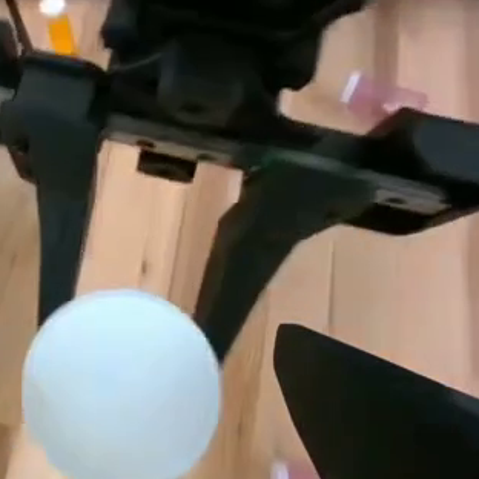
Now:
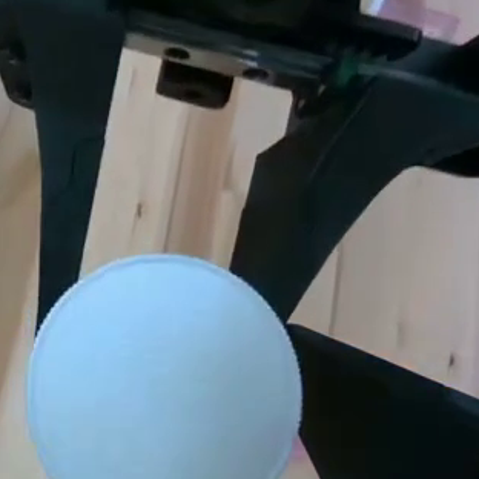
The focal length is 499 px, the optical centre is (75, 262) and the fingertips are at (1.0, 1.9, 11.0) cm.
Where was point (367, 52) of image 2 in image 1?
[292, 142]
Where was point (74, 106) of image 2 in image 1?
[65, 184]
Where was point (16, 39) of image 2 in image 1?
[23, 137]
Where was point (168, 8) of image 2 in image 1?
[136, 112]
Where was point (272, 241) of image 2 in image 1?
[217, 282]
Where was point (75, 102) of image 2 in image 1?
[66, 180]
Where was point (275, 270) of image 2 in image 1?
[220, 305]
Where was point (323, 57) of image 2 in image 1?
[258, 146]
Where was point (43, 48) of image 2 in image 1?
[42, 142]
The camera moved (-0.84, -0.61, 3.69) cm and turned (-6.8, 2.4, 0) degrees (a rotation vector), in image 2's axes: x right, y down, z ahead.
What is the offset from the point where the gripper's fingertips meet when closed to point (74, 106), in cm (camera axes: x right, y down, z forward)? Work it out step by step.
Same point in image 1: (65, 184)
Lens distortion: small
Without the rotation = (65, 184) rotated by (6.8, -2.4, 0) degrees = (43, 122)
Disparity in x = 43 − 74 = -31 px
Pixels from centre = 43 − 75 = -32 px
Depth = (focal length × move right − pixels from centre × move ahead) / disparity = (499 × (-0.84) − (-32) × 3.69) / (-31) = (-419.16 − (-118.08)) / (-31) = -301.08 / (-31) = 9.7 cm
Right of the camera = (x − centre x) × depth / focal length = (74 − 75) × 9.7 / 499 = 0.0 cm
Down from the camera = (y − centre y) × depth / focal length = (106 − 262) × 9.7 / 499 = -3.0 cm
Offset = (right, down, depth) − fingertips = (0.0, -3.0, 9.7) − (1.0, 1.9, 11.0) = (-1.0, -4.9, -1.3) cm
Between the fingers? no
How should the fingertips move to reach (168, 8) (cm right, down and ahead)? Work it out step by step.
Same point in image 1: (136, 112)
Lens distortion: small
Without the rotation = (136, 112) rotated by (6.8, -2.4, 0) degrees = (117, 46)
Disparity in x = 117 − 168 = -51 px
Pixels from centre = 117 − 75 = 42 px
Depth = (focal length × move right − pixels from centre × move ahead) / disparity = (499 × (-0.84) − 42 × 3.69) / (-51) = (-419.16 − 154.98) / (-51) = -574.14 / (-51) = 11.3 cm
Right of the camera = (x − centre x) × depth / focal length = (168 − 75) × 11.3 / 499 = 2.1 cm
Down from the camera = (y − centre y) × depth / focal length = (8 − 262) × 11.3 / 499 = -5.8 cm
Offset = (right, down, depth) − fingertips = (2.1, -5.8, 11.3) − (1.0, 1.9, 11.0) = (1.1, -7.7, 0.3) cm
Between the fingers? no
